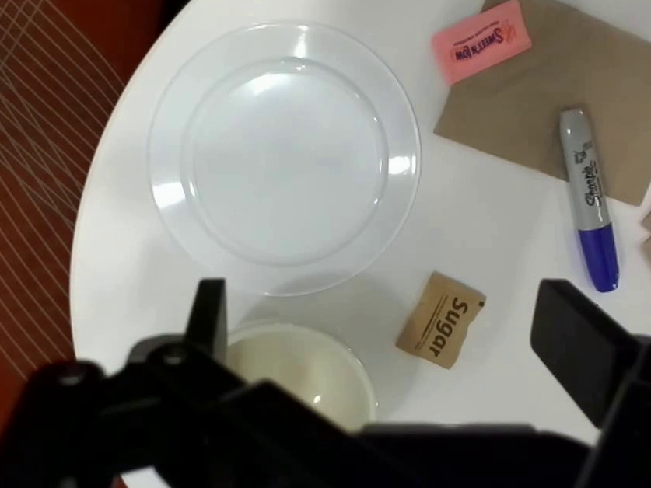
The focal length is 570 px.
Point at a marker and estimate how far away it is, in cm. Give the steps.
Position in the image: (593, 223)
Edge pixels: (569, 109), (607, 291)
Span in pixels = √((607 − 569)² + (291 − 109)²) = 186 px
Real span ≈ 13.6 cm
Distance from the camera = focal length × real span / span in pixels = 570 × 13.6 / 186 = 41.7 cm
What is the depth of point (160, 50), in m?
0.383
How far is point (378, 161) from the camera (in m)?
0.399
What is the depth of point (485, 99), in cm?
39.5
